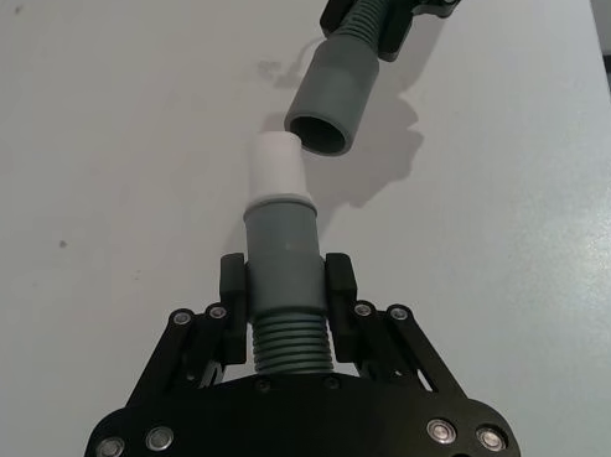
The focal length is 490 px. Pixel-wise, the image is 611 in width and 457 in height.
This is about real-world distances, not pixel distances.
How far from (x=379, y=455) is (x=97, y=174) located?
25.7 centimetres

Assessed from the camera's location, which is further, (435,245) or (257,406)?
(435,245)

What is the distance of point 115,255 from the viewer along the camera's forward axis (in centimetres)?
25.8

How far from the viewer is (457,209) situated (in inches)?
10.34

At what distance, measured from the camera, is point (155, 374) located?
0.113m

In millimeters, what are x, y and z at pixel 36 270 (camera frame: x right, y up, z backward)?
(-146, -23, -255)

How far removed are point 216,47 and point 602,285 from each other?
27.8 cm

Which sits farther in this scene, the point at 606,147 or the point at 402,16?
the point at 606,147

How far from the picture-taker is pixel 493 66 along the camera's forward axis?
31.6 cm

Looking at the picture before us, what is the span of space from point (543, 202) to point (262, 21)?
0.228 meters

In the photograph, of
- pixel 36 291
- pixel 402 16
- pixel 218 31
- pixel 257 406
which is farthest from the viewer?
pixel 218 31

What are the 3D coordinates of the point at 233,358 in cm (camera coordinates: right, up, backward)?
(-2.0, -3.6, -13.6)

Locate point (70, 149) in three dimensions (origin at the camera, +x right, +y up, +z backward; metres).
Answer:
(-0.151, 0.051, -0.301)

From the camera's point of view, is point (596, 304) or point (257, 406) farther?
point (596, 304)

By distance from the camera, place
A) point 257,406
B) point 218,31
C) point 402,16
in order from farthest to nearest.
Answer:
point 218,31, point 402,16, point 257,406

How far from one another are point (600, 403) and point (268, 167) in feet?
0.565

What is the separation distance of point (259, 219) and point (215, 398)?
2.50 inches

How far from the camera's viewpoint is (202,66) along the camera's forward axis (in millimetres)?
334

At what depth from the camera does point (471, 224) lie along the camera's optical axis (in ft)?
0.847

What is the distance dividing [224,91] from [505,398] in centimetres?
23.8

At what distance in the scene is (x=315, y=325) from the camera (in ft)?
0.451

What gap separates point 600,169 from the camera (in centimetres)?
27.1

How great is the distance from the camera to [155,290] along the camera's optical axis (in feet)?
0.807
